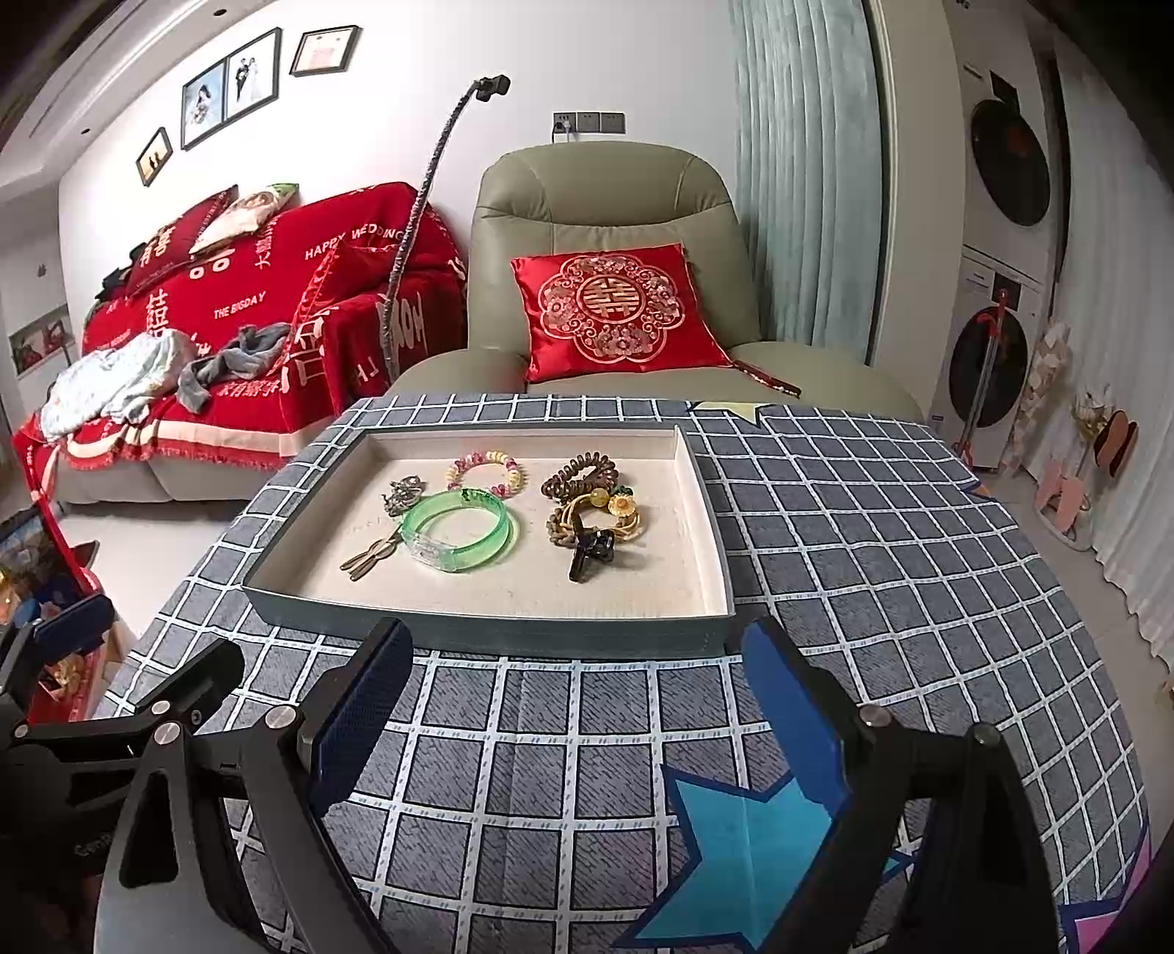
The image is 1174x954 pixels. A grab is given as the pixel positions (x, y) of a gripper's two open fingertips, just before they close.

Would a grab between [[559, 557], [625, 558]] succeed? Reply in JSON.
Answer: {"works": true}

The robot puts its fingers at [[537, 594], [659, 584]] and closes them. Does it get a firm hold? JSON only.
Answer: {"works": false, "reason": "misses"}

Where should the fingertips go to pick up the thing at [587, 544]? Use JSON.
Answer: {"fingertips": [[555, 555], [628, 553]]}

